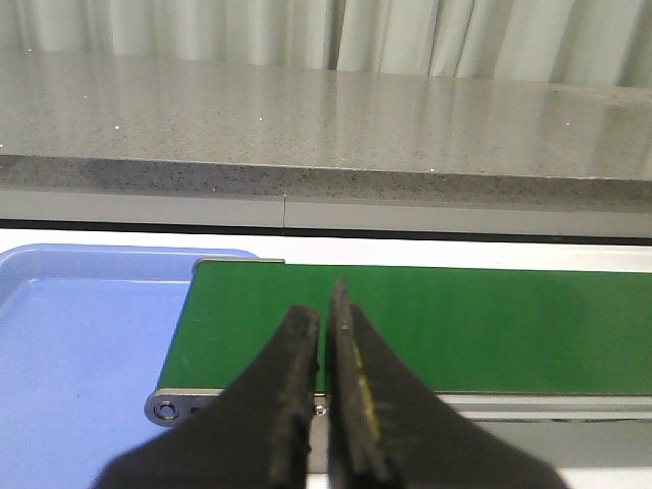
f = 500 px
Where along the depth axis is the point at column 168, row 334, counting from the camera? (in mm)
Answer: 445 mm
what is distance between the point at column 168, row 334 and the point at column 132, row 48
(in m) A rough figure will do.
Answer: 0.86 m
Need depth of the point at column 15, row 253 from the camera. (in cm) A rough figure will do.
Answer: 49 cm
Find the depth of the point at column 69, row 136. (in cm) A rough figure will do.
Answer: 62 cm
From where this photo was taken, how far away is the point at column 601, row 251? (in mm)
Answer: 636 mm
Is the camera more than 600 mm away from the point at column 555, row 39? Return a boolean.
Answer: true
